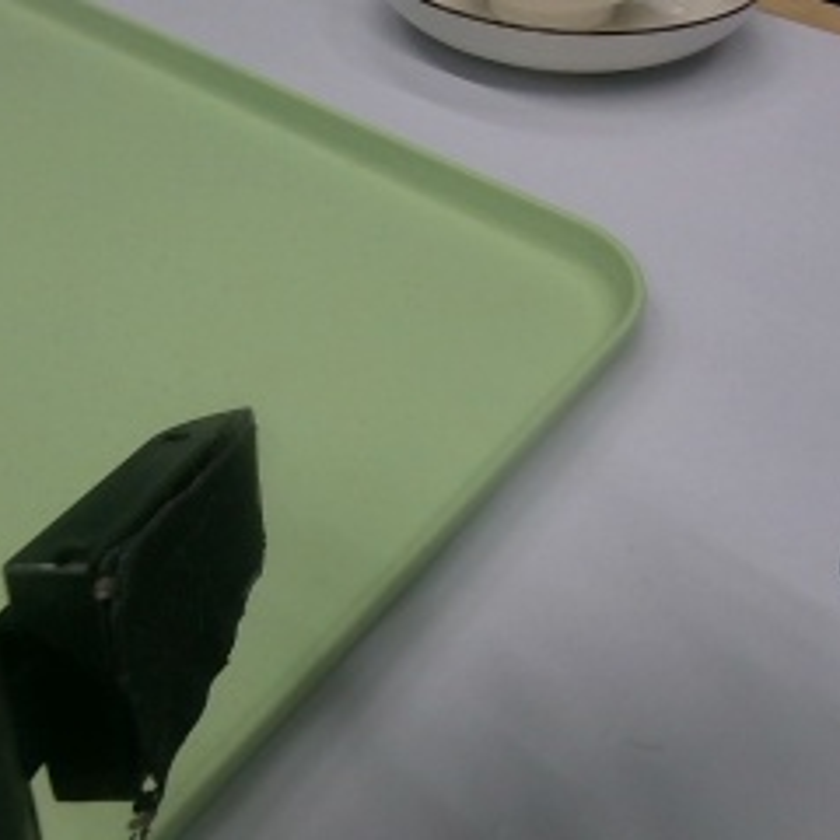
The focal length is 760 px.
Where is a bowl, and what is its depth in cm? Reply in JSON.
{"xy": [579, 54], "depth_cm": 29.0}
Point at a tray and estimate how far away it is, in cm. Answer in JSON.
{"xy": [85, 246], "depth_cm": 23.2}
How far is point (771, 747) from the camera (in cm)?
14.5
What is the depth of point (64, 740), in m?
0.07
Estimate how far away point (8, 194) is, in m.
0.25
